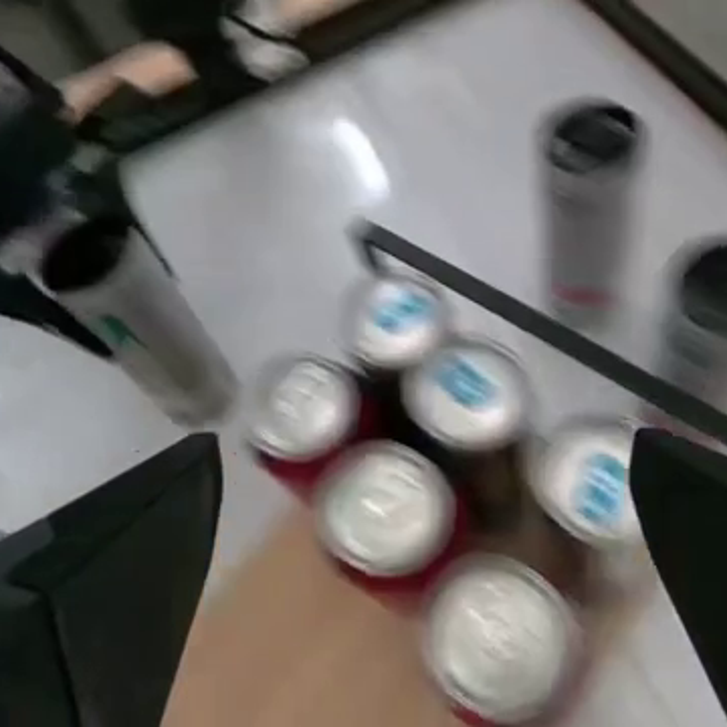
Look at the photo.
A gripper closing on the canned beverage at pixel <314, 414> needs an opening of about 2.3 inches.
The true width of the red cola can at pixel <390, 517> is 2.5 inches.
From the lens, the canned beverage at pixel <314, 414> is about 12.0 inches away.
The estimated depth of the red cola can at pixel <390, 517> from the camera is 10.6 inches.
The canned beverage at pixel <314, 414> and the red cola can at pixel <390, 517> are 2.5 inches apart.
